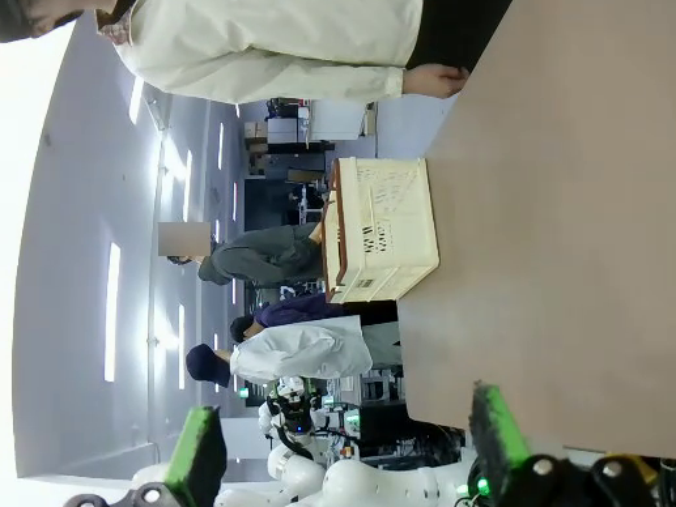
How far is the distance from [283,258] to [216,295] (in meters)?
3.93

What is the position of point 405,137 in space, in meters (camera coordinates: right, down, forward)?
(0.606, -1.045, 4.160)

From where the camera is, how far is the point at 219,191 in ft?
17.94

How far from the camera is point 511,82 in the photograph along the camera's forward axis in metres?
0.61

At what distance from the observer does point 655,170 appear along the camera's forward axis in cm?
34.7

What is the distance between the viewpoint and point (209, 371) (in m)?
2.15

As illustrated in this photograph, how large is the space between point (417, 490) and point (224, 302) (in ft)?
16.95

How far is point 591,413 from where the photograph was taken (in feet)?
1.46

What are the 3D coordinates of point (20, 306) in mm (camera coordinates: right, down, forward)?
(-1646, 253, 2060)

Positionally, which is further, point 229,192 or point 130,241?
point 229,192

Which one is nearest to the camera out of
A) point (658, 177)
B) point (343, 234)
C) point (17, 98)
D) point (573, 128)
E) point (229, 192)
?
point (658, 177)

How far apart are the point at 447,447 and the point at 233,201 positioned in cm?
381.0

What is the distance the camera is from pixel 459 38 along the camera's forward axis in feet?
2.70

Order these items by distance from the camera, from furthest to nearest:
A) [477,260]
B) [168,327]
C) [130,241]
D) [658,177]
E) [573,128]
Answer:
[168,327] > [130,241] > [477,260] > [573,128] > [658,177]

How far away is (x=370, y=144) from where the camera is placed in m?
5.74

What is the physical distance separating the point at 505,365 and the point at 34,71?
2915mm

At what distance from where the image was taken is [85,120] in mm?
2937

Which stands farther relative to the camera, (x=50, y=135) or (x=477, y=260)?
(x=50, y=135)

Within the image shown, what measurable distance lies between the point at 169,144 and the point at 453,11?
451.0 cm

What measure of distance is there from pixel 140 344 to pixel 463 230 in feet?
12.10

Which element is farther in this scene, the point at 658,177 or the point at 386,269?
the point at 386,269

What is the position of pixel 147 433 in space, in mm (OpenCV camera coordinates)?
(-1692, 1559, 3734)

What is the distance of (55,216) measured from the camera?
2515mm
